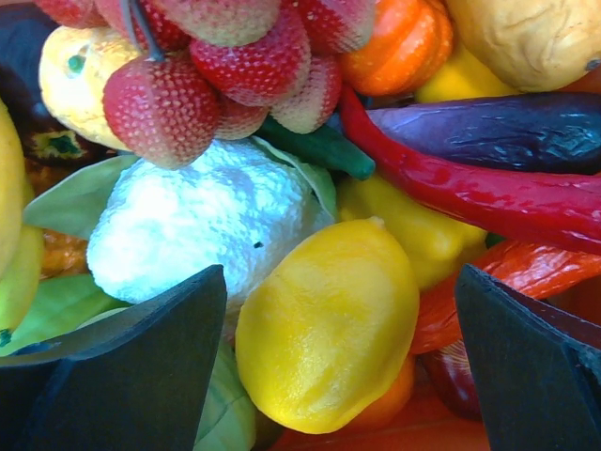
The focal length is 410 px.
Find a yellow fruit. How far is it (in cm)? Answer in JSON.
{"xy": [325, 328], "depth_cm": 13.5}
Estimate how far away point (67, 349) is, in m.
0.073
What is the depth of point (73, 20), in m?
0.144
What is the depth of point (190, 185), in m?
0.174
